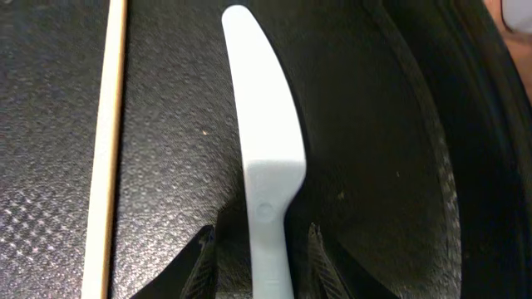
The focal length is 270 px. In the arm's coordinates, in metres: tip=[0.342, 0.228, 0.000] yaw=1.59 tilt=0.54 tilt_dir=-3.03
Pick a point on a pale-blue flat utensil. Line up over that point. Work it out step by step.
Pale-blue flat utensil: pixel (262, 141)
Spot straight below the gripper: (263, 246)
Offset right in the image ≈ 0.000 m
Offset up in the image ≈ 0.038 m
Image right, in the arm's axes = (cos(yaw), sin(yaw)) = (cos(1.59), sin(1.59)) = (-0.019, 1.000)
Image up, in the arm's axes = (-sin(yaw), cos(yaw)) = (-1.000, -0.019)
Move = offset right × image right + offset up × image up = 0.000 × (-0.019, 1.000) + 0.038 × (-1.000, -0.019) = (-0.038, -0.001) m
Target = tip + move = (0.342, 0.228) + (-0.038, -0.001) = (0.304, 0.227) m
Length of the move = √((-0.038)² + (-0.001)²) = 0.038 m
Already lined up (within 0.02 m)? 0.038 ≥ 0.02, so no
